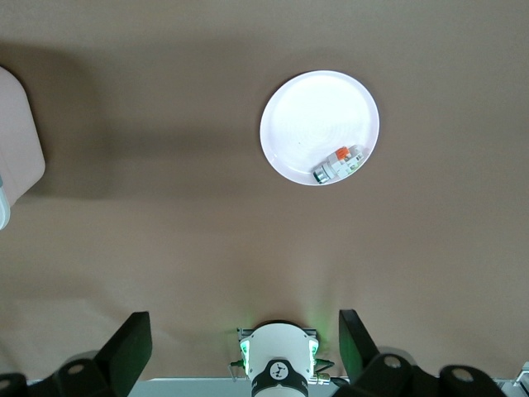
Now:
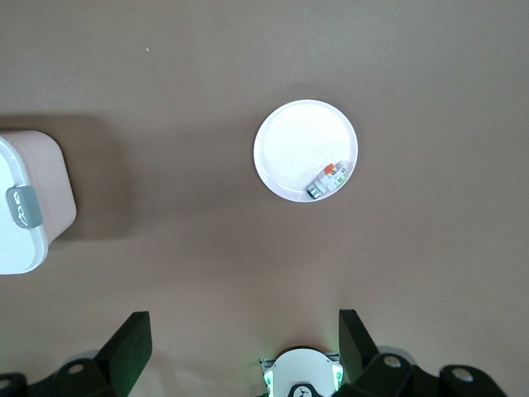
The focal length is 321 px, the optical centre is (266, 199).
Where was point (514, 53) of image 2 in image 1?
out of view
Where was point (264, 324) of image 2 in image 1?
[247, 298]
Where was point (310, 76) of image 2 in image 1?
[340, 42]
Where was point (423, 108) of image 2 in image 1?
[458, 99]
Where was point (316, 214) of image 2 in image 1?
[318, 198]
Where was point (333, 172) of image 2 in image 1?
[347, 158]
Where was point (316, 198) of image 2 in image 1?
[322, 182]
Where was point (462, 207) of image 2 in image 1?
[470, 207]
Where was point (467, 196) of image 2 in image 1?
[478, 197]
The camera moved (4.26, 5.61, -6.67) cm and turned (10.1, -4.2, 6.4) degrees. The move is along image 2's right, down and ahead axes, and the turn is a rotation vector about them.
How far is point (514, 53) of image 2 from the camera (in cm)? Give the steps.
Same point in image 1: out of view, so can't triangulate
Estimated depth ≈ 51.6 cm
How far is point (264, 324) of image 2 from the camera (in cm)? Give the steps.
Same point in image 1: (247, 298)
Lens distortion: small
Corrected for the turn = (247, 298) rotated by (-10.1, 4.2, -6.4) degrees = (285, 364)
Shift in y = 364 − 324 = 40 px
Pixels from centre = 364 − 199 = 165 px
Depth = (focal length × move down − pixels from centre × move ahead) / shift = (321 × 5.61 − 165 × (-6.67)) / 40 = (1800.81 − (-1100.55)) / 40 = 2901.36 / 40 = 72.5 cm
